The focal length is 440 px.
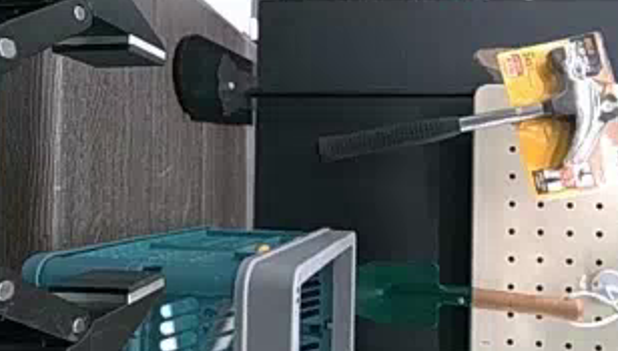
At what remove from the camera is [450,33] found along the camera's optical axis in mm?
509

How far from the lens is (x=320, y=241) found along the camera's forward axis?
314 mm

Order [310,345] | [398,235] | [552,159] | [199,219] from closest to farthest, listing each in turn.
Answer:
[552,159] < [310,345] < [199,219] < [398,235]

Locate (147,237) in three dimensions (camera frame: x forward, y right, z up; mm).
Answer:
(337, -119, -46)

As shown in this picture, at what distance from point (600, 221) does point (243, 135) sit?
0.406 m

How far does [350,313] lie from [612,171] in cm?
26.0

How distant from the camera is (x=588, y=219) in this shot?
0.418m

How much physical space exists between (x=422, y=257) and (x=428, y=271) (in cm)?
12.1

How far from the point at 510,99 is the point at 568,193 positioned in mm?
96

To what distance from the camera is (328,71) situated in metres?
0.537

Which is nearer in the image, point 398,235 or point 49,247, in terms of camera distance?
point 49,247

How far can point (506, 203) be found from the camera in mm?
439

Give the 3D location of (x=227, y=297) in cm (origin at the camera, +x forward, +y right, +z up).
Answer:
(23.3, -4.2, -6.4)

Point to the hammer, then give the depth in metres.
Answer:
[578, 115], 0.340 metres

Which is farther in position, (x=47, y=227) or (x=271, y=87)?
(x=271, y=87)

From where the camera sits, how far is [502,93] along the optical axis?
44.1 centimetres

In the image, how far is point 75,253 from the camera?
10.68 inches

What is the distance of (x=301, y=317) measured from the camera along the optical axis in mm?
393
